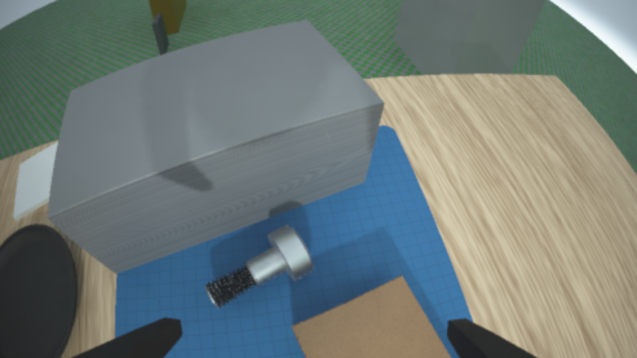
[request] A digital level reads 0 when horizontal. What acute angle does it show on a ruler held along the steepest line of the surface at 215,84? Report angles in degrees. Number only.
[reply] 0
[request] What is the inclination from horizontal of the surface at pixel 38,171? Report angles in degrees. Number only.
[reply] 0
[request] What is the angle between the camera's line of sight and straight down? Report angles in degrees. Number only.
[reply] 36
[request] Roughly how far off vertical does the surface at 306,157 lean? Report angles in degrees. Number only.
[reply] 0
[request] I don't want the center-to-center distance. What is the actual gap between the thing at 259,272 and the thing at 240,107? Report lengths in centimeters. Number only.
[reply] 2.3
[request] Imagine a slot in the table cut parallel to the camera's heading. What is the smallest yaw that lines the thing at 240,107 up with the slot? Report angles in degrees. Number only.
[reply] 63
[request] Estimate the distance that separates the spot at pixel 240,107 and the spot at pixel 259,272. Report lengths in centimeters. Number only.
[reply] 10.7
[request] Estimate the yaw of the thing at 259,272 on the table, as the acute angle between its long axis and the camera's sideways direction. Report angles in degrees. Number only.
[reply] 33
